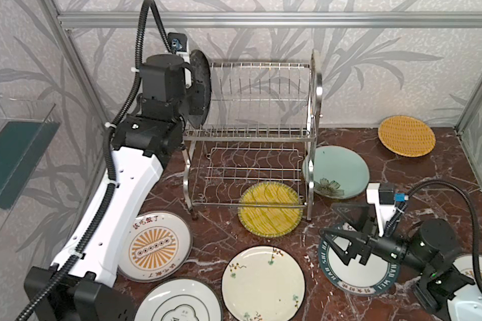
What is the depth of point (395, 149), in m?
1.172
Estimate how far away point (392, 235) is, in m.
0.682
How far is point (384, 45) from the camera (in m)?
1.068
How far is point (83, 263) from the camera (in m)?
0.439
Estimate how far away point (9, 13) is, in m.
0.825
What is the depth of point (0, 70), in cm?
79.8
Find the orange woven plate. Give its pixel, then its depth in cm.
(408, 137), 121.3 cm
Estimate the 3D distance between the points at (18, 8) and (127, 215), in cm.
68.2
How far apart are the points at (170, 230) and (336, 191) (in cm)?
47.7
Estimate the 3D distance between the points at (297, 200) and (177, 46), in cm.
56.6
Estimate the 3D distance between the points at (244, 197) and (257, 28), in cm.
47.0
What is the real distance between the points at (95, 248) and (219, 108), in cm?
84.5
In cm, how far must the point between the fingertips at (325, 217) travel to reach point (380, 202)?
11.8
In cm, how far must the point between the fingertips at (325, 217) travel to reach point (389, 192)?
14.2
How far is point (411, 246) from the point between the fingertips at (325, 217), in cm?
16.5
